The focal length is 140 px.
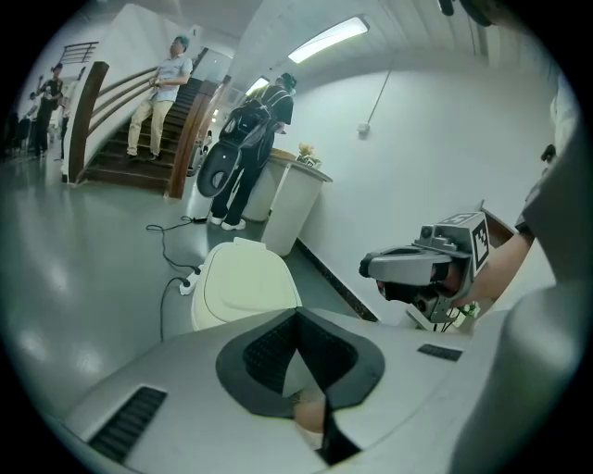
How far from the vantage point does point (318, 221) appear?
140.9 cm

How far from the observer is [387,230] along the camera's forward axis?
0.90 meters

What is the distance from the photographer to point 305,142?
1664mm

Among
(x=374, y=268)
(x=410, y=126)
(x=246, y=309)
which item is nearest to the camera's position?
(x=374, y=268)

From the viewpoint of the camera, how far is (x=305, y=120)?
5.591 feet

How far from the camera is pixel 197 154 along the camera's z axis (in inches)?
87.22

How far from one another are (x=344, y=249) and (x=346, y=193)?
19.44 inches

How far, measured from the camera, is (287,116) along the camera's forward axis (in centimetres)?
92.3

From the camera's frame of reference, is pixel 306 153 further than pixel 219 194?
Yes

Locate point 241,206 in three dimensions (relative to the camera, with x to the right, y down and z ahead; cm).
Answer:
(-52.5, -27.4, 122.9)

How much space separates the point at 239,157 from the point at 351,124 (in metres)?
1.14

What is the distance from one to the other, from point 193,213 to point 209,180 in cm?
51.0

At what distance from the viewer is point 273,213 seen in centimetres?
113.6

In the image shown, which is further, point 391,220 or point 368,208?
point 368,208

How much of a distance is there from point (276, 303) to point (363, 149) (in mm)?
1359

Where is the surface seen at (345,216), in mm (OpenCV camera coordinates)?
(413, -176, 1179)

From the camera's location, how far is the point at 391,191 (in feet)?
2.91
